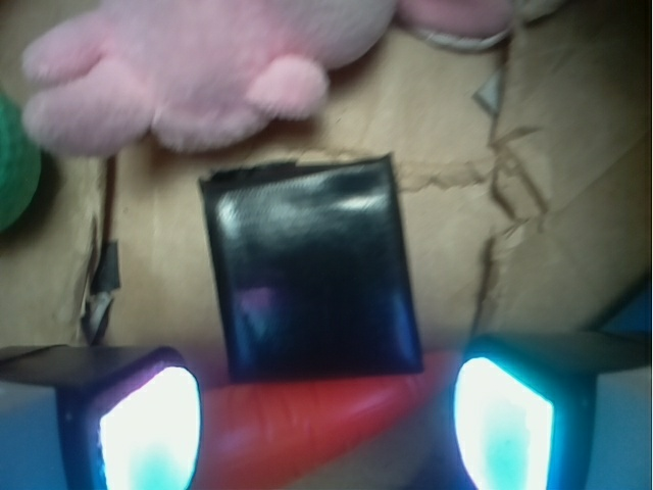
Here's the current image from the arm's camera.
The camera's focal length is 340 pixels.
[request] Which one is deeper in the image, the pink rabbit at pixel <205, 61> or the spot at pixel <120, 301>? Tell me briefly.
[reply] The spot at pixel <120, 301>.
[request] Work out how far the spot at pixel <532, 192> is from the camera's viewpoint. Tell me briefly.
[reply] About 3.3 inches from the camera.
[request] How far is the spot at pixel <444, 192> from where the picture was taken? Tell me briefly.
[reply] 3.3 inches from the camera.
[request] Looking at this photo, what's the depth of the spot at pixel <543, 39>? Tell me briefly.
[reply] Estimated at 3.2 inches.
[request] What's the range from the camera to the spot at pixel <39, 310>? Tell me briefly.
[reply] Estimated at 3.3 inches.
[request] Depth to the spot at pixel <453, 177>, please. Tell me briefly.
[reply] Around 3.3 inches.
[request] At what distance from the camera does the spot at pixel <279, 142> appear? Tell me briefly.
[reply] Close to 3.3 inches.
